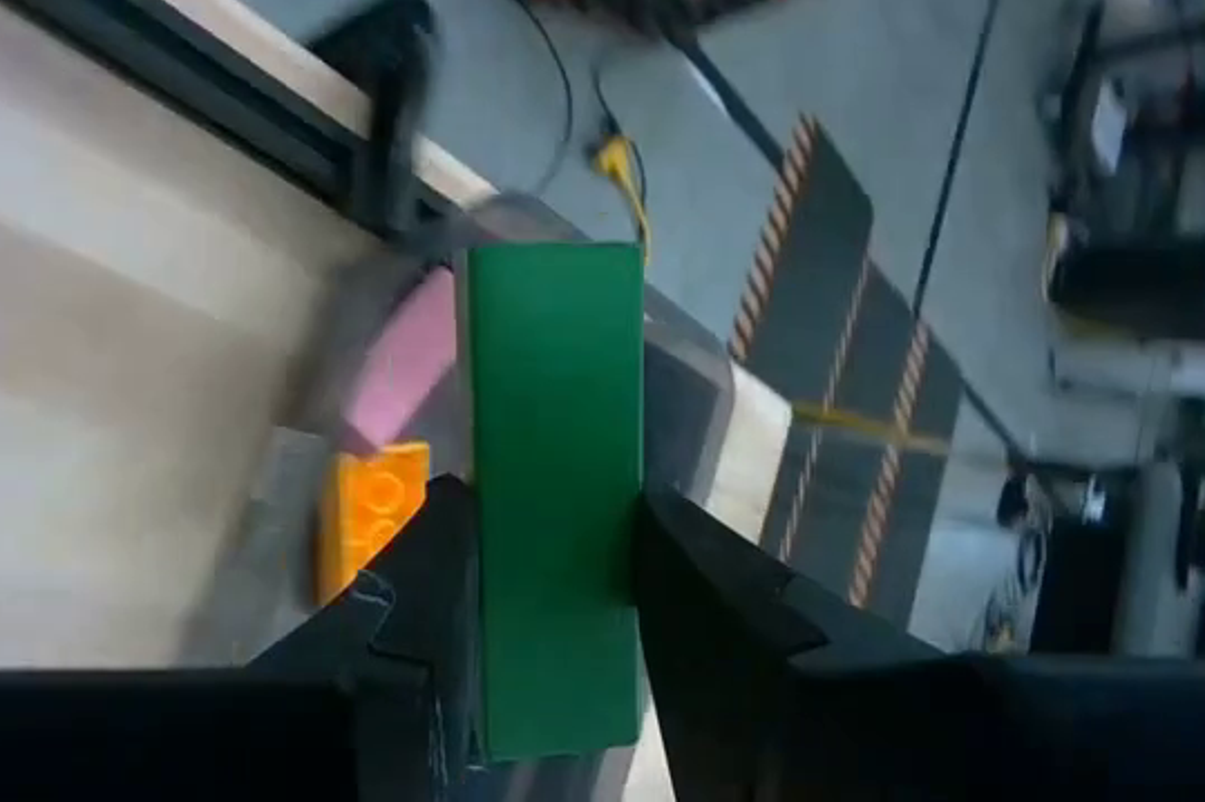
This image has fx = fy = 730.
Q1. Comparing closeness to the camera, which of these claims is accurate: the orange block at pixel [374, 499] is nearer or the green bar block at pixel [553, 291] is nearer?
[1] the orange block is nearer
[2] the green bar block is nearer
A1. 2

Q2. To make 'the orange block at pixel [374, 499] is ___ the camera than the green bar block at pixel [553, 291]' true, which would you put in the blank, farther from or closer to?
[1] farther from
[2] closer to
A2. 1

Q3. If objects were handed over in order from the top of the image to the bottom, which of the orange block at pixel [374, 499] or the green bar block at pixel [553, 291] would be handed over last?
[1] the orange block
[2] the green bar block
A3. 1

